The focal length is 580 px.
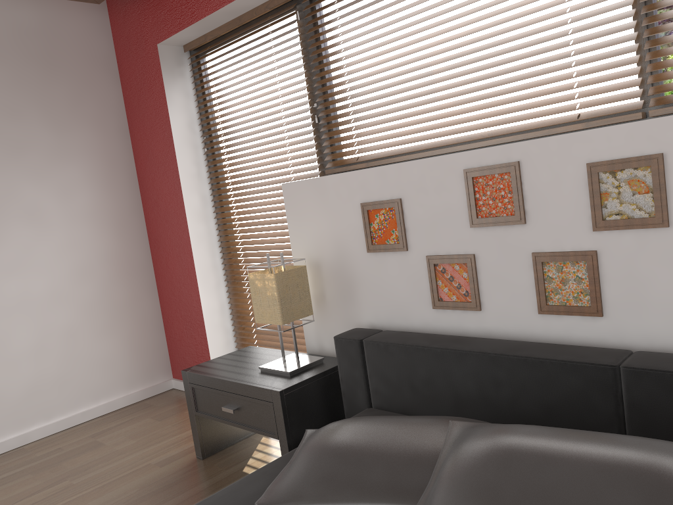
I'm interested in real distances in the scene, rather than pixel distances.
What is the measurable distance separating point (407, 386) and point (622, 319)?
2.46 feet

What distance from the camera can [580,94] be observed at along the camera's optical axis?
76.7 inches

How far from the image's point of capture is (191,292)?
3.53 m

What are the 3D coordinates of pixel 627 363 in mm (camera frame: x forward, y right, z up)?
(1552, 776, -295)

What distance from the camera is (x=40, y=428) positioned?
3.27 metres

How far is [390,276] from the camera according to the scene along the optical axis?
7.52ft

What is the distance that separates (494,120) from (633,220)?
0.73 m

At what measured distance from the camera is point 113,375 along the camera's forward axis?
11.8 ft

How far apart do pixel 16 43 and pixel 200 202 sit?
132cm

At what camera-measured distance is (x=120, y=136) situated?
3.67 metres

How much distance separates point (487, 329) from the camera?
6.66 ft

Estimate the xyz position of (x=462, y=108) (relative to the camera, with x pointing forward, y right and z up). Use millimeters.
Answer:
(2274, 491, 560)

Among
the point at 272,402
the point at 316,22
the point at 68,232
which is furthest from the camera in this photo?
the point at 68,232

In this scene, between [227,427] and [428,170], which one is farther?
[227,427]

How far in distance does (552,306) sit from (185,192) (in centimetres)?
229

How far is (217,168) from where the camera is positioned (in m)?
3.43

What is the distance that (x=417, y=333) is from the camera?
2.15 meters

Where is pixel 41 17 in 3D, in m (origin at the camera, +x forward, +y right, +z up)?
(3.35, -1.70, 1.35)

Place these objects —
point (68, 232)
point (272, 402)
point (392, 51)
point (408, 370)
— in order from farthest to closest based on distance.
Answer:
point (68, 232) > point (392, 51) > point (272, 402) > point (408, 370)

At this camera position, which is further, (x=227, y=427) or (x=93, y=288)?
(x=93, y=288)

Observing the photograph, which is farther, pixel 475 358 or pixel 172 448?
pixel 172 448

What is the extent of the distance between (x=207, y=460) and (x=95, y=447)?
751 mm

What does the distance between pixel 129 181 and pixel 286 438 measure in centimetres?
221
